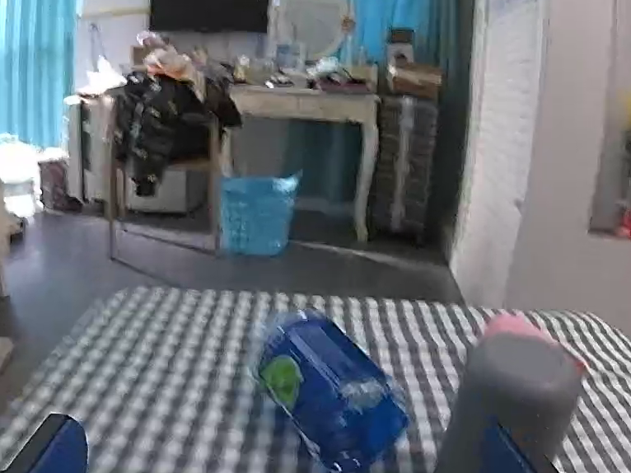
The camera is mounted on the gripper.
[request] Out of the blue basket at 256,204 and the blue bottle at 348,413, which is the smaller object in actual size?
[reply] the blue bottle
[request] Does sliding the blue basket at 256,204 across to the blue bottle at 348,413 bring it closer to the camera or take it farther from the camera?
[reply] closer
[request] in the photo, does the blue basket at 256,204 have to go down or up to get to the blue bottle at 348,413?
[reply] down
